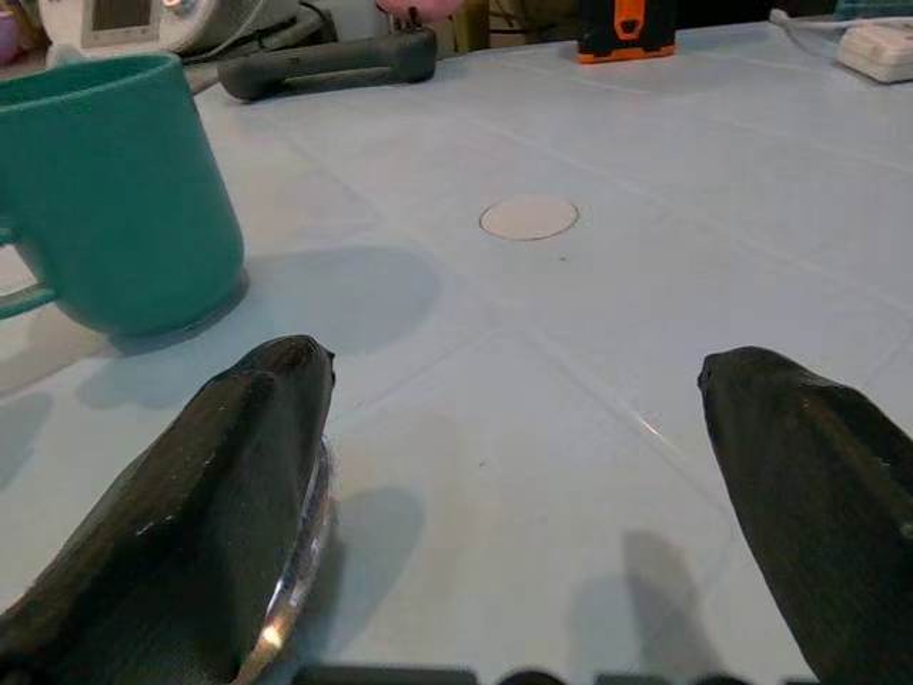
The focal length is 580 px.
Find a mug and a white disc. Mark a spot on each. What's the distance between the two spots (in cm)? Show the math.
Mug: pixel (119, 214), depth ≈ 20.1 cm
White disc: pixel (524, 217), depth ≈ 29.0 cm
Gap across the image ≈ 15.3 cm
Depth gap = 29.0 - 20.1 = 8.9 cm
Straight-line distance = sqrt(gap across the image^2 + depth gap^2) = sqrt(15.3^2 + 8.9^2) = 17.7 cm
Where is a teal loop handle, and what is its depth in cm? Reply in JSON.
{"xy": [23, 300], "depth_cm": 21.0}
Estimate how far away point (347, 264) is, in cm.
27.6
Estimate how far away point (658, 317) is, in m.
0.213
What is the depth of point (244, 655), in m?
0.072
